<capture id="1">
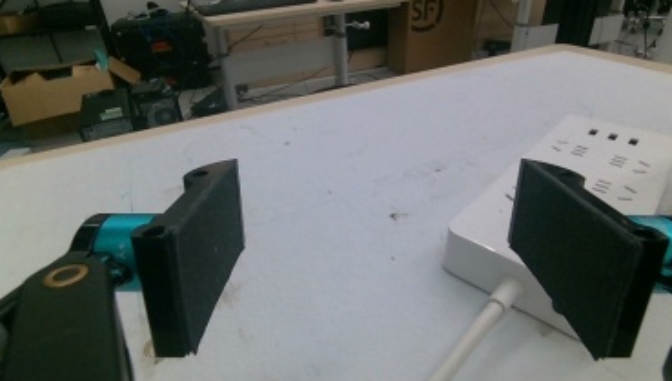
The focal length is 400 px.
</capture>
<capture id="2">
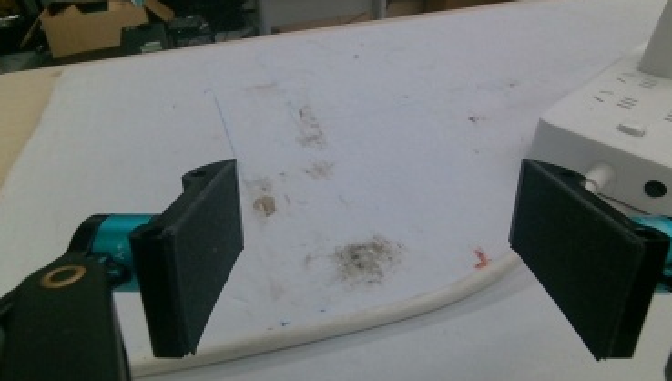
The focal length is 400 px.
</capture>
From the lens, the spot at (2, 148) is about 30 cm away.
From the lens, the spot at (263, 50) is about 41 cm away.
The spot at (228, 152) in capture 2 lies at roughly 26 cm from the camera.
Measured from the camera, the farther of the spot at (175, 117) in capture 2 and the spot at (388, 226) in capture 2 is the spot at (175, 117) in capture 2.
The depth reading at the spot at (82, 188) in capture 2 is 24 cm.
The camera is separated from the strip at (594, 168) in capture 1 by 27 cm.
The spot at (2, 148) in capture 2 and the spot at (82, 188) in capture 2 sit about 12 cm from each other.
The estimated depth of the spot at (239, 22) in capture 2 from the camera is 261 cm.
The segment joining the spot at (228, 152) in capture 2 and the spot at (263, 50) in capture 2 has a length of 19 cm.
